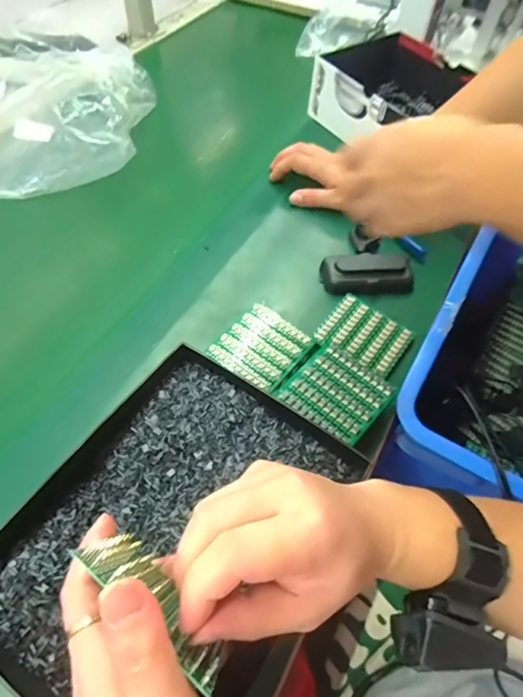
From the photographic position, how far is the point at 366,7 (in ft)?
2.955

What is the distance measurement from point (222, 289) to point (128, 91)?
1.446ft

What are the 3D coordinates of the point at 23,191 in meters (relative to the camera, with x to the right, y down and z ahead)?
(-0.327, -0.216, 0.604)

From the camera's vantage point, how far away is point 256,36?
44.80 inches

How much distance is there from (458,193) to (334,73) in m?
0.453

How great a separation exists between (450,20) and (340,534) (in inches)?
41.74

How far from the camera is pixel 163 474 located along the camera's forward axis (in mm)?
344

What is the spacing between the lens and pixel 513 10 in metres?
0.825

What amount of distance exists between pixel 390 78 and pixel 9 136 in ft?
2.040

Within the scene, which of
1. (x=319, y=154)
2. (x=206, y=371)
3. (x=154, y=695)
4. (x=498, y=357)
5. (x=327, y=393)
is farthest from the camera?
(x=498, y=357)

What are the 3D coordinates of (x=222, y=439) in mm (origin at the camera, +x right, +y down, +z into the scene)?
(-31, 72, 351)

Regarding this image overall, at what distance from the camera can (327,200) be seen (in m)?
0.576

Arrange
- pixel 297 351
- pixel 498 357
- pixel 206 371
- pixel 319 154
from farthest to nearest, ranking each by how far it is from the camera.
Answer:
pixel 498 357
pixel 319 154
pixel 297 351
pixel 206 371

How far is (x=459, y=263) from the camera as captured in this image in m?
0.531

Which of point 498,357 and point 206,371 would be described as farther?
point 498,357

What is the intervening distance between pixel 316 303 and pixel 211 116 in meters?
1.125

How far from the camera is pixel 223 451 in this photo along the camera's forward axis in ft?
1.143

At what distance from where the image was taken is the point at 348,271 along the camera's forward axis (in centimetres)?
51.3

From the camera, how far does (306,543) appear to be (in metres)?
0.203

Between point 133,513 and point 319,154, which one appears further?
point 319,154

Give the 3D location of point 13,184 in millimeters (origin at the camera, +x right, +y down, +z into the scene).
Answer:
(-340, -225, 603)

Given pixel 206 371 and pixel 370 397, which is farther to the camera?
pixel 370 397

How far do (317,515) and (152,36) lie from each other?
102.1cm
